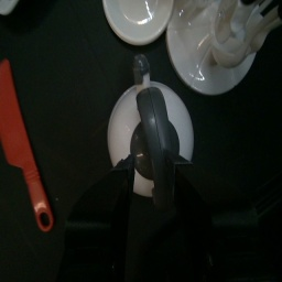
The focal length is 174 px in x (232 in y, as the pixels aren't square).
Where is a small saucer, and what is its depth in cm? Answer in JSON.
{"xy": [138, 13], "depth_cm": 22.1}
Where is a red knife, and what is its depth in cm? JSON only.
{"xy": [26, 143], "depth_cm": 23.9}
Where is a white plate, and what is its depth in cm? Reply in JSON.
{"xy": [190, 53], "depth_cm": 22.1}
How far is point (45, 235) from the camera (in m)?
0.250
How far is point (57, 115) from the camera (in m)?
0.237
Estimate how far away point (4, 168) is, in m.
0.244
